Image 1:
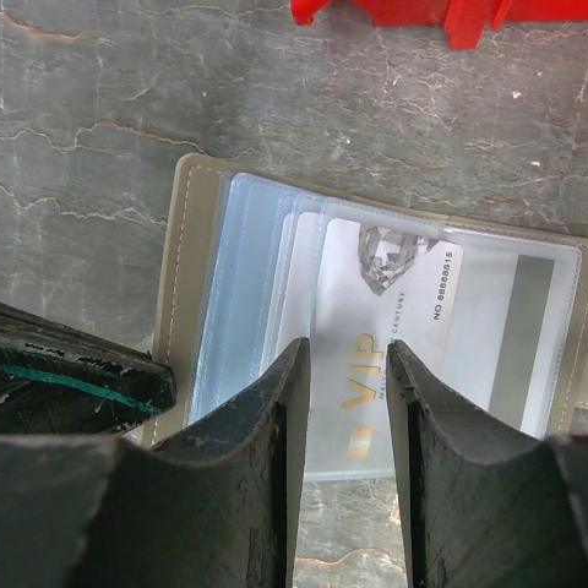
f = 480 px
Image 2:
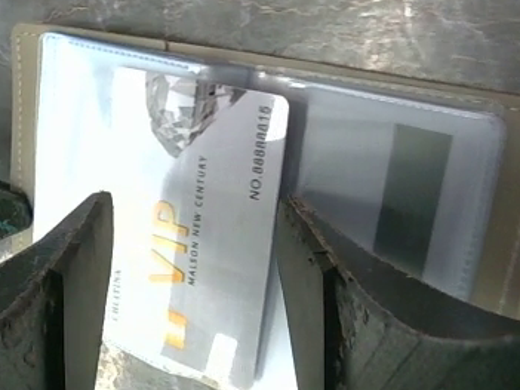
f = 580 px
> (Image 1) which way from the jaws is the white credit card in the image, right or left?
right
